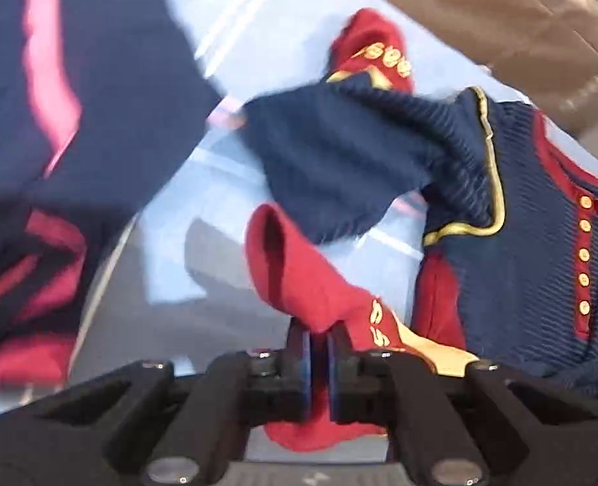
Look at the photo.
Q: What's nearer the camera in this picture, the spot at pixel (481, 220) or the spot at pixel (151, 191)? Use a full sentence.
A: Depth-wise, of the spot at pixel (481, 220) and the spot at pixel (151, 191), the nearer is the spot at pixel (151, 191).
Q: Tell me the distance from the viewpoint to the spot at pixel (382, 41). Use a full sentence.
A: The depth of the spot at pixel (382, 41) is 0.347 meters.
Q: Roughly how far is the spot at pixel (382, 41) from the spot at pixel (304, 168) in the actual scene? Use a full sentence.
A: Measured in 3D, the distance from the spot at pixel (382, 41) to the spot at pixel (304, 168) is 0.136 meters.
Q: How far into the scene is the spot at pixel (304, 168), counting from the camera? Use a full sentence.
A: The camera sees the spot at pixel (304, 168) at a depth of 0.294 meters.
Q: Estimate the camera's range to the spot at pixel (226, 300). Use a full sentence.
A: Seen from the camera, the spot at pixel (226, 300) lies at a depth of 0.280 meters.
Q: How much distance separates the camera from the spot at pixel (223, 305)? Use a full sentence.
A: In camera coordinates, the spot at pixel (223, 305) has a depth of 0.278 meters.
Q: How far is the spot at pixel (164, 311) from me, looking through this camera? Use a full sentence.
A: The spot at pixel (164, 311) lies at roughly 0.261 meters from the camera.
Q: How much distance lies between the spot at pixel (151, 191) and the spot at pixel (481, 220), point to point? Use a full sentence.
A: The Euclidean distance from the spot at pixel (151, 191) to the spot at pixel (481, 220) measures 0.243 meters.
